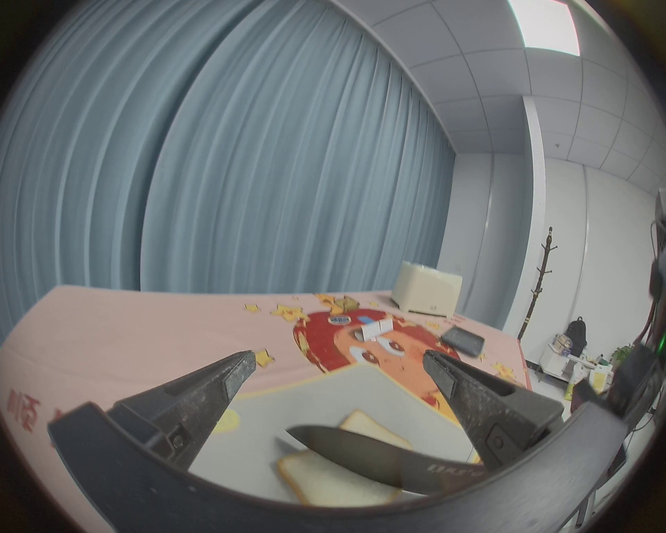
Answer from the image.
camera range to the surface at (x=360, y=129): 110.8 cm
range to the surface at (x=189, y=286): 68.1 cm
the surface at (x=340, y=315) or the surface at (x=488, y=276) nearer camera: The surface at (x=340, y=315)
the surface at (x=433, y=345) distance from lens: 35.8 cm
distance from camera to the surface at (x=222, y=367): 6.7 cm
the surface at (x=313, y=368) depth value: 22.7 cm
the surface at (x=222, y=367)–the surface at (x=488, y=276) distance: 292.9 cm
